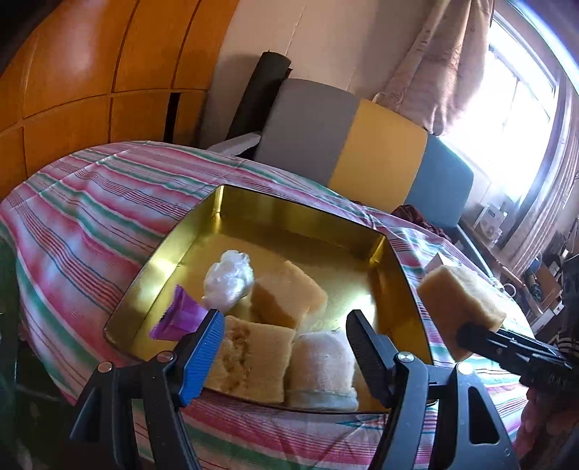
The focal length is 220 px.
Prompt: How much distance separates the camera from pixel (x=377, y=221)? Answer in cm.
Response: I'd say 49.7 cm.

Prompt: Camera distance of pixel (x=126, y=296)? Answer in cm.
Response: The camera is 13.6 cm from pixel (x=126, y=296).

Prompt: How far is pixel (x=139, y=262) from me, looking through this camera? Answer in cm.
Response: Roughly 22.5 cm.

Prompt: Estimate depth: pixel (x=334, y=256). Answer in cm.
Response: It's roughly 34.0 cm from the lens.

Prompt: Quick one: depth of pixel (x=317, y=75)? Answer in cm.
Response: 94.0 cm from the camera.

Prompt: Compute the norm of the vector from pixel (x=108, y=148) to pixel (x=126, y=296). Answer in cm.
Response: 61.7 cm

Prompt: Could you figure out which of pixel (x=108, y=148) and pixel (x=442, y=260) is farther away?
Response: That would be pixel (x=108, y=148).

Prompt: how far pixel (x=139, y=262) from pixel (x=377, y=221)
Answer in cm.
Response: It's about 48.7 cm.

